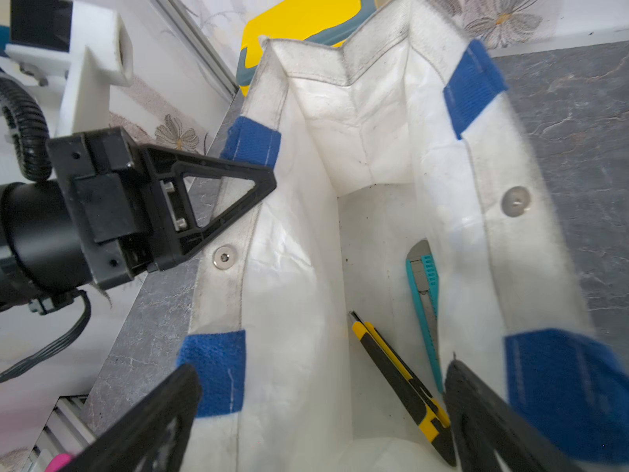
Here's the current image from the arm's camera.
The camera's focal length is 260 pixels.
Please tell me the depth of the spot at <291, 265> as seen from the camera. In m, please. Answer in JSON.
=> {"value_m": 0.205}
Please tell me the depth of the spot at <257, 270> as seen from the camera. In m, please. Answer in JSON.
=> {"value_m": 0.182}
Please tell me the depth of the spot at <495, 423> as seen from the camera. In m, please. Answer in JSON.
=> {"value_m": 0.064}
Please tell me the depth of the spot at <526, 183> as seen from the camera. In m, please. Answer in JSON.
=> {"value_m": 0.118}
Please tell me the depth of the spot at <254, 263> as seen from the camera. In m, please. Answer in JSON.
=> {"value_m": 0.181}
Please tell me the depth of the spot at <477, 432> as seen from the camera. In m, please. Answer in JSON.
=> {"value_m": 0.071}
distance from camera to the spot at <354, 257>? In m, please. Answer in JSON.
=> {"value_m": 0.370}
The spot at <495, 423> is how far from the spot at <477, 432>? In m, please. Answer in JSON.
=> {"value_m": 0.010}
